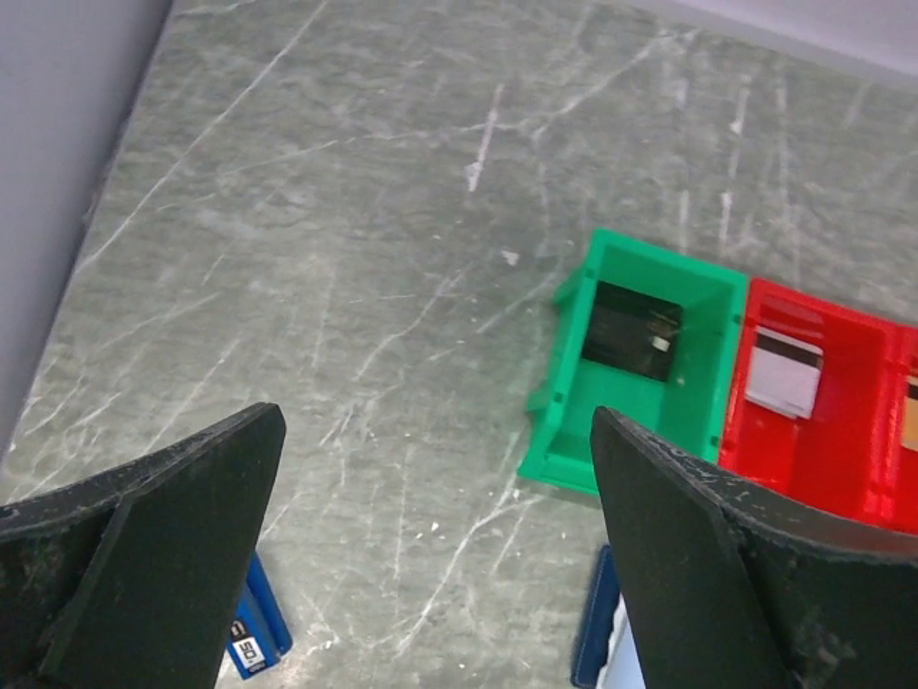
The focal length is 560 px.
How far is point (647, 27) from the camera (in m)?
0.519
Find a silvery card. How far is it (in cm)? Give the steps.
Pixel: (785, 373)
Edges: (772, 410), (795, 340)
Size in pixels = sqrt((795 - 772)^2 + (410 - 340)^2) = 74 px
Actual size ≈ 6.2 cm
Depth = focal length * actual size / size in pixels = 560 * 6.2 / 74 = 46.9 cm
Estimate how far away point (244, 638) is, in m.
0.362
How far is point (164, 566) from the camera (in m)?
0.090
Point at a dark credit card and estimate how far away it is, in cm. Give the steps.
Pixel: (634, 327)
Edges: (621, 369), (643, 295)
Size in pixels = sqrt((643 - 621)^2 + (369 - 295)^2) = 77 px
Actual size ≈ 6.5 cm
Depth = focal length * actual size / size in pixels = 560 * 6.5 / 77 = 47.3 cm
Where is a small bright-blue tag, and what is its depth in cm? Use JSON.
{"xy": [260, 632], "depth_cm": 36.6}
